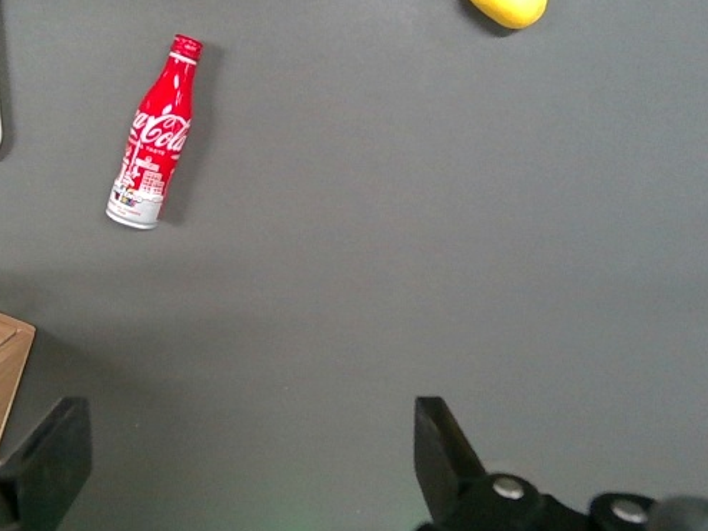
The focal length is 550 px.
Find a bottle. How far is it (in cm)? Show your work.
Location: (158, 132)
Edge pixels: (127, 225), (190, 38)
Apparent size = sqrt((190 - 127)^2 + (225 - 38)^2) = 197 px
Physical size: about 18.7 cm
Distance = focal length * physical size / apparent size = 550 * 18.7 / 197 = 52.2 cm
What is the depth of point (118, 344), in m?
0.61
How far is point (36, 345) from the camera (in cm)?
61.3
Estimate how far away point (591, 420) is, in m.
0.62
